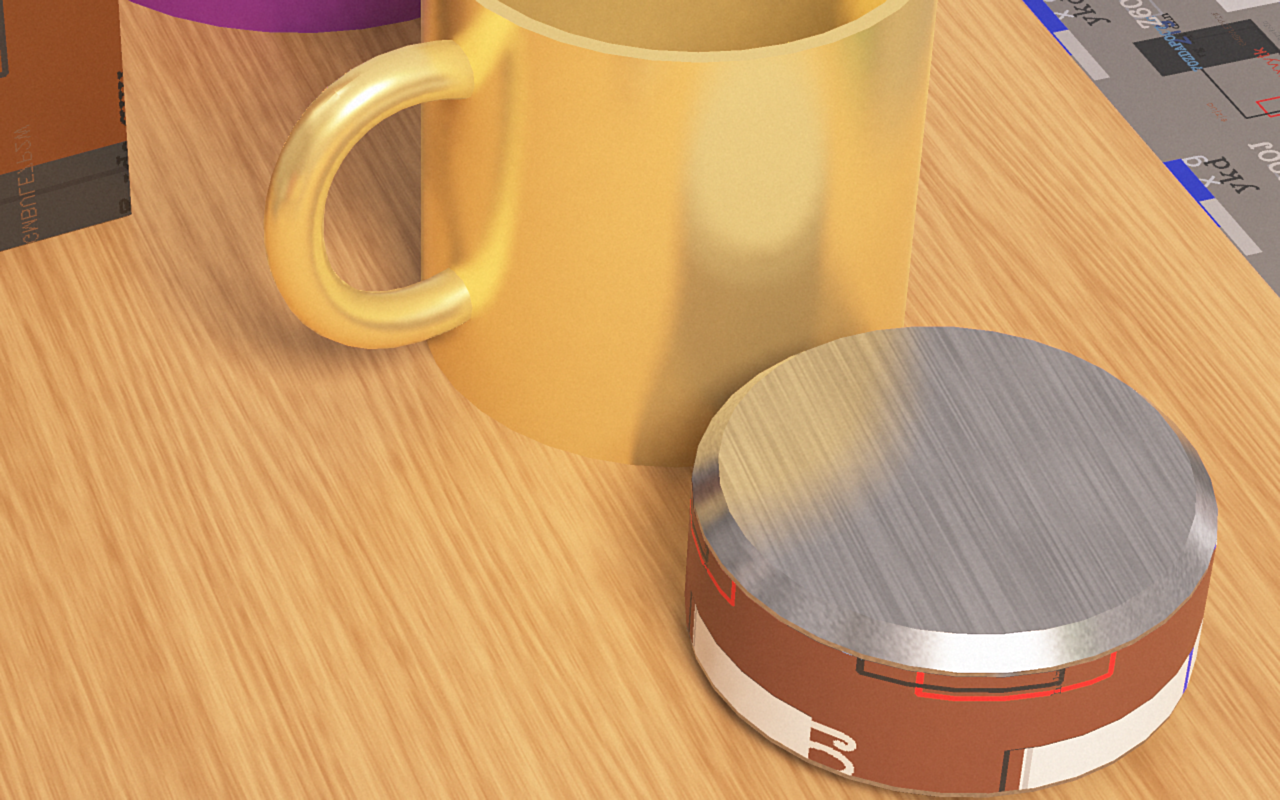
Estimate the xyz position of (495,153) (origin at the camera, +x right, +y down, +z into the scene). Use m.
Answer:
(-0.024, -0.041, 0.616)

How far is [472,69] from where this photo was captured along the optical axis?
61.1 centimetres

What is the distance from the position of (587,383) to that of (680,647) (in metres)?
0.054

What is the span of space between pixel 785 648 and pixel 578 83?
0.325 feet

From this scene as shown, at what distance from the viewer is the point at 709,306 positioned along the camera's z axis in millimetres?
622

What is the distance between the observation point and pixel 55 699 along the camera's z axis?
1.945 feet

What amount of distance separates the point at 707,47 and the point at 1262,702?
0.171 metres

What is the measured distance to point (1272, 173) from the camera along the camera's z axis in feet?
6.676

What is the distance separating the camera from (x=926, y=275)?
69.0 centimetres

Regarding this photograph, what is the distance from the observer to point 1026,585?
57.0cm

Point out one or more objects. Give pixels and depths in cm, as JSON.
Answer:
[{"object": "mug", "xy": [626, 202], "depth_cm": 60.9}]

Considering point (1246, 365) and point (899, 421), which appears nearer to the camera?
point (899, 421)

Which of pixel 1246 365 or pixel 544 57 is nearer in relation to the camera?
pixel 544 57

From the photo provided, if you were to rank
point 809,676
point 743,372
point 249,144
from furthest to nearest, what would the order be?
point 249,144
point 743,372
point 809,676

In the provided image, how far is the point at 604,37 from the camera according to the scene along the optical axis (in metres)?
0.687

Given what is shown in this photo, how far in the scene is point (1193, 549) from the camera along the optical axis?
58.0cm

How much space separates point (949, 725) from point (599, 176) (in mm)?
110

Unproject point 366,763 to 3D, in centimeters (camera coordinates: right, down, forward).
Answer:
(-4.4, 5.8, 58.4)
